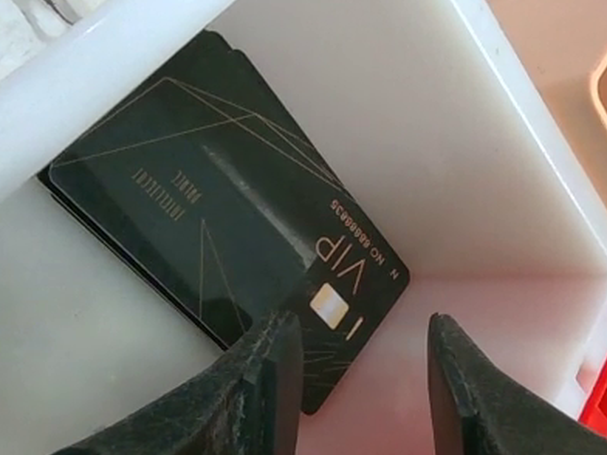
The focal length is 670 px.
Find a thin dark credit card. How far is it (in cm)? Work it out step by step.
Location: (197, 180)
Opposite edges: (170, 300), (318, 152)
Size in the image = sqrt((318 - 170)**2 + (300 - 152)**2) = 209 px
True size ~ 5.6 cm
Depth = focal length * true size / size in the image = 670 * 5.6 / 209 = 18.0 cm
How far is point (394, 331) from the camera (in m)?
0.194
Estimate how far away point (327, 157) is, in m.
0.187
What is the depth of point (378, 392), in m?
0.180
